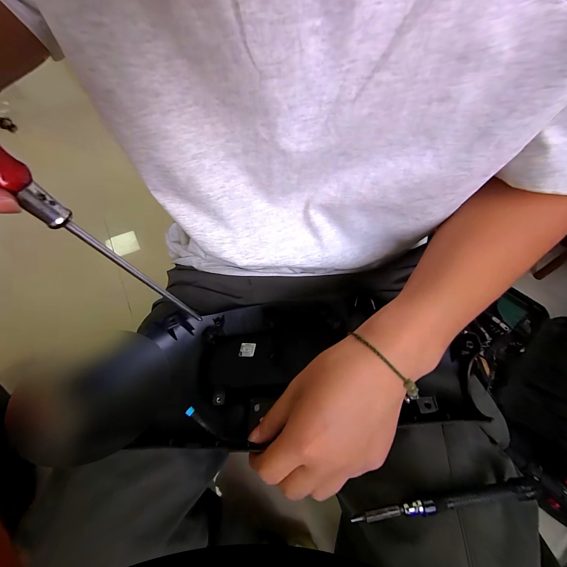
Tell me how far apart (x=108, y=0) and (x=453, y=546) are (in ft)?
1.364

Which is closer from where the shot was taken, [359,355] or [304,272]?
[359,355]

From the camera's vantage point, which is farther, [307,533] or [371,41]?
[307,533]

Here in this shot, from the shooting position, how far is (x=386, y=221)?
0.770ft

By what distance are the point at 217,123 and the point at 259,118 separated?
34 millimetres

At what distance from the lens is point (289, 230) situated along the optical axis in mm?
249

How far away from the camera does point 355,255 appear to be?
0.269 m

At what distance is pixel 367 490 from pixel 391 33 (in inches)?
12.97

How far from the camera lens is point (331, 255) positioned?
10.17 inches

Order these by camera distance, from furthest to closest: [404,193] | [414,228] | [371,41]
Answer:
[414,228]
[404,193]
[371,41]

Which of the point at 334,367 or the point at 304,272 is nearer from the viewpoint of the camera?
the point at 334,367

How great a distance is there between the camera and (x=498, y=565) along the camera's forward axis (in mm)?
184

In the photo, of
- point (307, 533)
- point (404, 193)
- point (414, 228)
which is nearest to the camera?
point (404, 193)

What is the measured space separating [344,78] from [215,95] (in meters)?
0.083

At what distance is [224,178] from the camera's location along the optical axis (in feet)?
0.712

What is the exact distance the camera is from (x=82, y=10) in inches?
5.61

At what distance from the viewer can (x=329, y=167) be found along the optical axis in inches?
7.97

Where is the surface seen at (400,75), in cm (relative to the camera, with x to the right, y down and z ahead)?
(6.3, -11.3, 14.1)

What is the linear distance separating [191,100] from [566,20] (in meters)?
0.203

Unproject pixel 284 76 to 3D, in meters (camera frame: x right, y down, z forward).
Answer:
(0.001, -0.120, 0.151)

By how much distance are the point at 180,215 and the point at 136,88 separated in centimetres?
9.5

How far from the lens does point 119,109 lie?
0.576 feet

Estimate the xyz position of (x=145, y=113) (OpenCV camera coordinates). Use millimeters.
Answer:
(-94, -115, 177)
